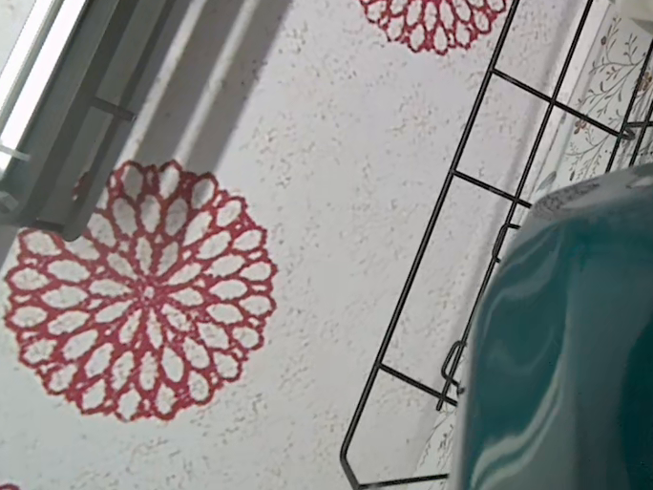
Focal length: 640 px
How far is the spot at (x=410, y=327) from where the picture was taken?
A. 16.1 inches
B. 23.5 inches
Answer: B.
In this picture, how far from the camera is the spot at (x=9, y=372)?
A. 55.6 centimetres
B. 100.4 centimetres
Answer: A.
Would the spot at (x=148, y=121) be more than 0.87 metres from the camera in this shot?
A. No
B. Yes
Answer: A.
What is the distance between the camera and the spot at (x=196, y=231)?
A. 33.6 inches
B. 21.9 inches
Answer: B.
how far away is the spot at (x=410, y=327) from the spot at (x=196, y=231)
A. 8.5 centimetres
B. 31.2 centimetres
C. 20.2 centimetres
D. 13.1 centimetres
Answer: C.
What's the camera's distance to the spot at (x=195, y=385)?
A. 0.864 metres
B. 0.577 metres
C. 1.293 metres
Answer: B.
